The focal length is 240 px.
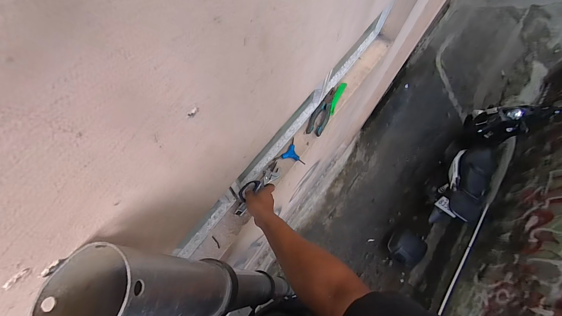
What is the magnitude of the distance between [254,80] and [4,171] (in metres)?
0.18

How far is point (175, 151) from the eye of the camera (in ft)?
0.63

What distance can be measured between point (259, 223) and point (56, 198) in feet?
1.50

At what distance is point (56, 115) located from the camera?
10.5 centimetres

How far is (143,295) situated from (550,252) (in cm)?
287.0

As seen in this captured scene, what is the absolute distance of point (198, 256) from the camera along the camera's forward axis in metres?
0.67

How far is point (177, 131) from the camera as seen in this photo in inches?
7.05

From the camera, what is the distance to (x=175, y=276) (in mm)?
192

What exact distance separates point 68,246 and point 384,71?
1.76 m

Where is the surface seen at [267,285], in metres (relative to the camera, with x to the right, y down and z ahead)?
(-0.032, 0.296, 0.556)

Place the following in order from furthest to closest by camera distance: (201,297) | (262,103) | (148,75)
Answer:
(262,103)
(201,297)
(148,75)

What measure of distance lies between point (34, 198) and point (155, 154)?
0.220ft

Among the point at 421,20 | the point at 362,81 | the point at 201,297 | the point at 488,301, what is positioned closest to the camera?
the point at 201,297

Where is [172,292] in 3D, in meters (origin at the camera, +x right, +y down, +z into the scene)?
(-0.085, 0.105, 0.188)

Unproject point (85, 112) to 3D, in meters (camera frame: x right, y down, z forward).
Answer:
(-0.093, -0.022, 0.114)

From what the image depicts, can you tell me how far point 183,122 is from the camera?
17.8cm

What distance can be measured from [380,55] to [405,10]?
167mm

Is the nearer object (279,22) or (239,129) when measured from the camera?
(279,22)

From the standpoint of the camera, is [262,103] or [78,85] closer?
[78,85]

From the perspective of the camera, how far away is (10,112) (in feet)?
0.30

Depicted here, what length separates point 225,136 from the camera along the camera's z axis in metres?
0.25

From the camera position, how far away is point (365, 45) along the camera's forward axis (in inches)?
38.12

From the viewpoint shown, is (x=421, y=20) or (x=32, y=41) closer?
(x=32, y=41)
